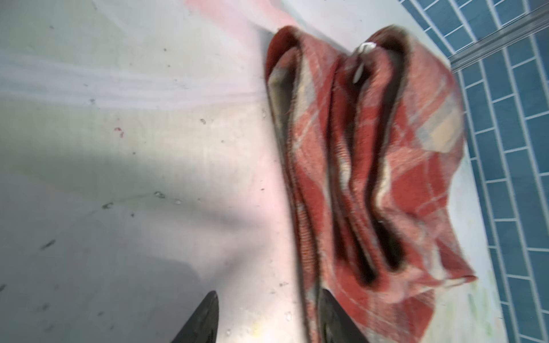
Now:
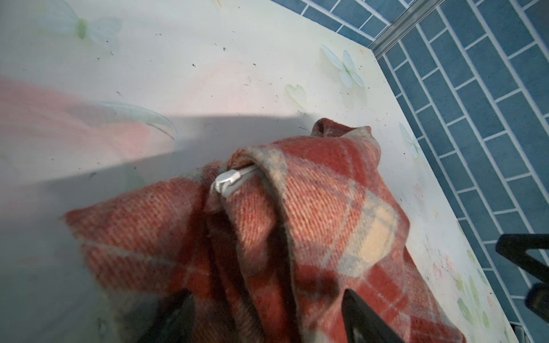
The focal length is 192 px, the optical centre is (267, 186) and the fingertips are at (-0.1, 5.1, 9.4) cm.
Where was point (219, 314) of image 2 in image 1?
[323, 144]
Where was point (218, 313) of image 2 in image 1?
[323, 143]
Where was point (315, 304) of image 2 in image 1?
[399, 141]
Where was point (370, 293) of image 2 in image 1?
[423, 179]
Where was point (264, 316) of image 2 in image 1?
[361, 142]
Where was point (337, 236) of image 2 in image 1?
[425, 106]
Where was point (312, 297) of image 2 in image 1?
[400, 134]
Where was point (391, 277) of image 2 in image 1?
[442, 173]
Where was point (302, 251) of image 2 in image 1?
[408, 93]
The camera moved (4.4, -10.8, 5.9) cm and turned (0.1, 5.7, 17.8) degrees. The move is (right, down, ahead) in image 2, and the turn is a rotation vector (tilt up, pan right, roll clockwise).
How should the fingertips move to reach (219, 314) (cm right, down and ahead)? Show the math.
In image 1: (323, 144)
Lens distortion: small
With the camera's turn undone = (323, 144) rotated by (-0.1, -5.7, -17.8) degrees = (288, 133)
Shift in y = 133 − 314 = -181 px
Pixels from centre = 133 − 186 = -53 px
Depth = (focal length × move down − pixels from centre × move ahead) ÷ shift = (192 × (-10.8) − (-53) × 5.9) ÷ (-181) = (-2073.6 − (-312.7)) ÷ (-181) = -1760.9 ÷ (-181) = 9.7 cm
Right of the camera ≈ -2.4 cm
Down from the camera ≈ 6.0 cm
From the fingertips = (right, down, depth) − fingertips = (-2.4, 6.0, 9.7) − (-0.1, 5.1, 9.4) = (-2.3, 0.9, 0.3) cm
Between the fingers? maybe
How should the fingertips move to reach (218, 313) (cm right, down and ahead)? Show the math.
In image 1: (323, 143)
Lens distortion: small
With the camera's turn undone = (323, 143) rotated by (-0.1, -5.7, -17.8) degrees = (288, 132)
Shift in y = 132 − 313 = -181 px
Pixels from centre = 132 − 186 = -54 px
Depth = (focal length × move down − pixels from centre × move ahead) ÷ shift = (192 × (-10.8) − (-54) × 5.9) ÷ (-181) = (-2073.6 − (-318.6)) ÷ (-181) = -1755 ÷ (-181) = 9.7 cm
Right of the camera ≈ -2.5 cm
Down from the camera ≈ 5.9 cm
From the fingertips = (right, down, depth) − fingertips = (-2.5, 5.9, 9.7) − (-0.1, 5.1, 9.4) = (-2.4, 0.8, 0.3) cm
Between the fingers? maybe
